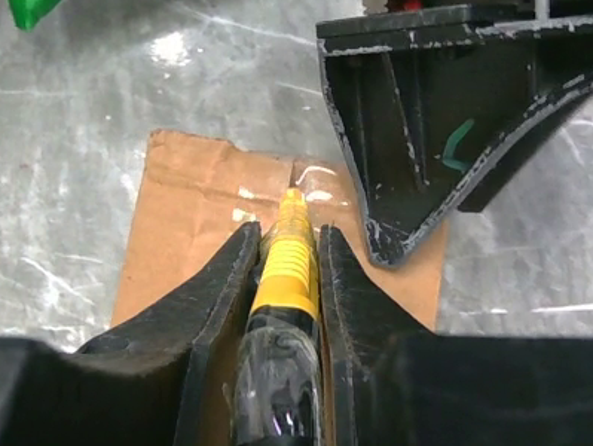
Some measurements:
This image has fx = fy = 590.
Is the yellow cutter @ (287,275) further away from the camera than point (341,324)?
yes
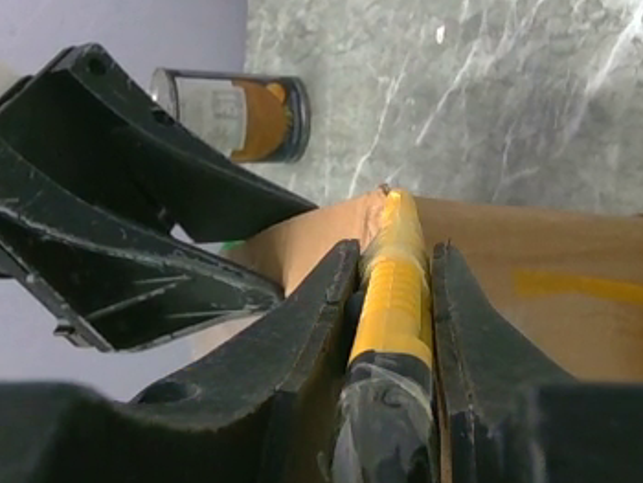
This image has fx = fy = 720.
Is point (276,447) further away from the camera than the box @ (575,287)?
no
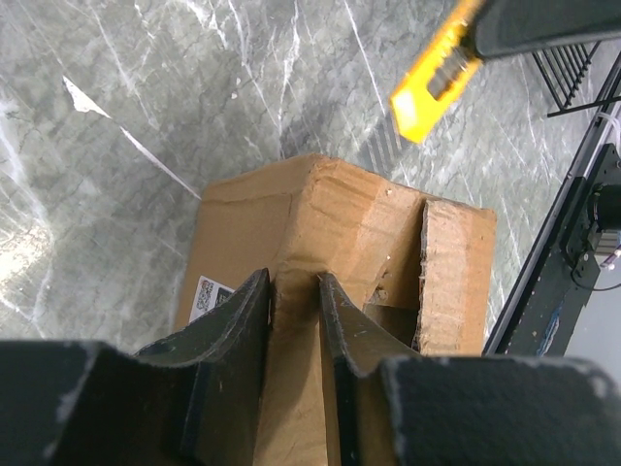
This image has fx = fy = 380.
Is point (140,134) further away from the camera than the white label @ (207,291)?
yes
